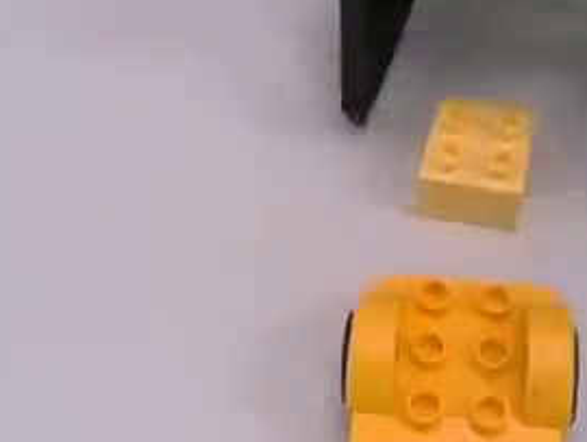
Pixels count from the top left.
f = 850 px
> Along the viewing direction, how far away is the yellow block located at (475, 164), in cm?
About 25.5cm
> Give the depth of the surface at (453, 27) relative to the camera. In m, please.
About 0.322m
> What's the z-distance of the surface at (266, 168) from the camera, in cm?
About 28.8cm
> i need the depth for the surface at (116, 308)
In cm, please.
About 26.1cm
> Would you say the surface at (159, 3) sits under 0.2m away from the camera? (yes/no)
No
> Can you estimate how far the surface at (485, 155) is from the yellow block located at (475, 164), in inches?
About 0.2in
